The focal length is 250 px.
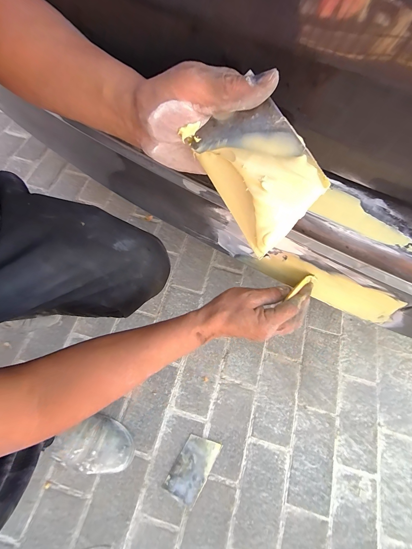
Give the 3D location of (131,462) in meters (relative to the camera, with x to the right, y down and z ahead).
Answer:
(-0.161, 0.406, 0.549)

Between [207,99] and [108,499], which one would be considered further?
[108,499]

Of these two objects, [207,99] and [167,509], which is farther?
[167,509]

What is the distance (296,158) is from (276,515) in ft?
2.285

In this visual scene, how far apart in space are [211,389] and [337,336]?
0.371m

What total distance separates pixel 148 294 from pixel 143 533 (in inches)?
19.04

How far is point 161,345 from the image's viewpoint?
0.335 meters

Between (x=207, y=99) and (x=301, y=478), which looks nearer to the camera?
(x=207, y=99)

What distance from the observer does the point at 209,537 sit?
51.1 cm

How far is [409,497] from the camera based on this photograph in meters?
0.547

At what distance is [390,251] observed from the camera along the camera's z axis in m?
0.244

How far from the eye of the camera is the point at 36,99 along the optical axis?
0.954 feet

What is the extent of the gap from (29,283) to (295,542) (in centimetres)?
70.4

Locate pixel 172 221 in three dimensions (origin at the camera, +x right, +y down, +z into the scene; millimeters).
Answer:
(-59, -94, 440)

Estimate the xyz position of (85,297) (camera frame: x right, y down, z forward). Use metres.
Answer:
(-0.194, 0.037, 0.405)

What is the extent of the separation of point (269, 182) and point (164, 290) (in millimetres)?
561

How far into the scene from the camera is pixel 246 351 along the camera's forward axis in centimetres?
65.4

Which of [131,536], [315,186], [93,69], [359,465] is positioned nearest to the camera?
[315,186]

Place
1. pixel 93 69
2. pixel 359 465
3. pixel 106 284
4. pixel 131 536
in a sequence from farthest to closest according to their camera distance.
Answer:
pixel 359 465 → pixel 131 536 → pixel 106 284 → pixel 93 69

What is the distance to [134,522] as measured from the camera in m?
0.516

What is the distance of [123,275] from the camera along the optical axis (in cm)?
42.1

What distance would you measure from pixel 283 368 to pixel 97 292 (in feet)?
1.614

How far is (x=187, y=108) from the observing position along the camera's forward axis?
198 mm
